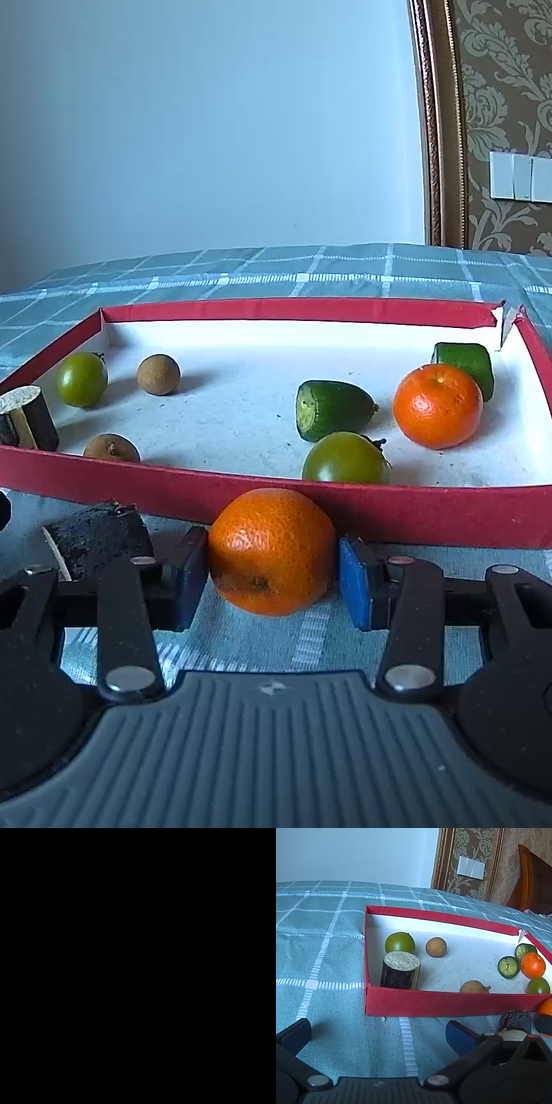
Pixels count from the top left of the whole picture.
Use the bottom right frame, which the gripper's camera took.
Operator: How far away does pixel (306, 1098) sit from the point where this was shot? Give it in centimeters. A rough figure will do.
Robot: 4 centimeters
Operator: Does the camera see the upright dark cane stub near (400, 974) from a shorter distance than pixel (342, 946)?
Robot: Yes
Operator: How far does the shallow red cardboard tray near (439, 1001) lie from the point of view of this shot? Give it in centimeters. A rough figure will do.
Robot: 16 centimeters
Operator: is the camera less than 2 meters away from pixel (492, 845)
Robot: Yes
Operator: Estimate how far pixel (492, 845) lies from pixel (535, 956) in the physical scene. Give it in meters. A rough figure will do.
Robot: 0.86 meters
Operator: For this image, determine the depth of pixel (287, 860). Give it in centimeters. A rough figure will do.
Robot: 58 centimeters
